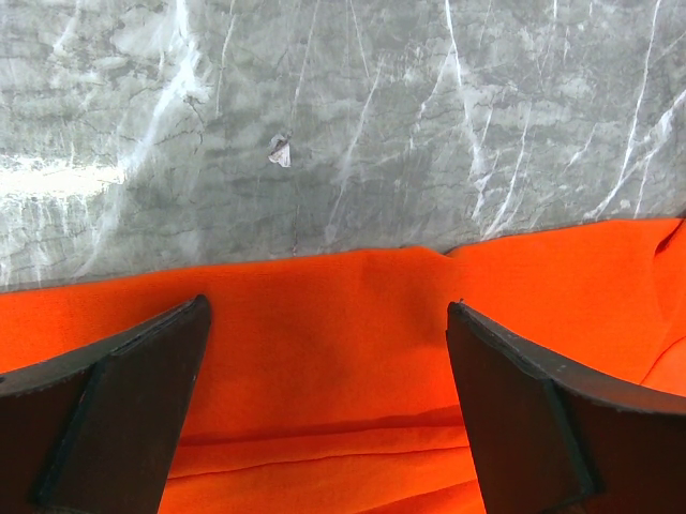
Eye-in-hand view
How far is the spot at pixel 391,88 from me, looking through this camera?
173 millimeters
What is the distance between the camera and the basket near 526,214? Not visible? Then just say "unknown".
unknown
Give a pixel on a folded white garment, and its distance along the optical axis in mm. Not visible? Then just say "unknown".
unknown
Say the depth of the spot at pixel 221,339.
153 millimeters
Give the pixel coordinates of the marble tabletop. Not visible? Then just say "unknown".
354,129
